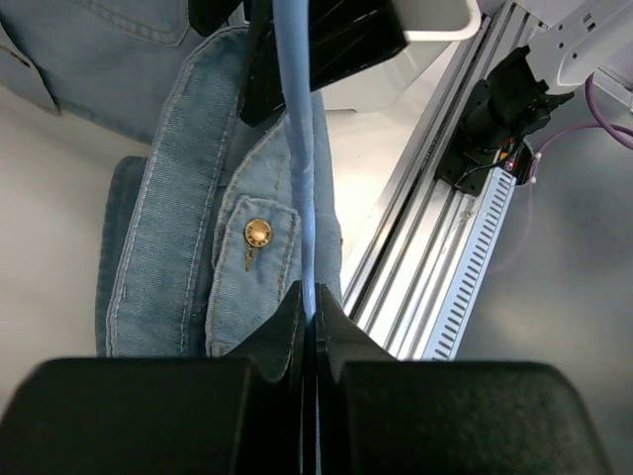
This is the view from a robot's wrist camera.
Could you check if point (333, 341) is closer to the camera than 200 millimetres? Reply YES or NO.
YES
distance the brass button seen at (258, 233) and point (188, 119)
Tell me briefly.
My estimate is 81 millimetres.
what's the real distance point (580, 103) to point (260, 337)
Tell me briefly.
That's roughly 778 millimetres.
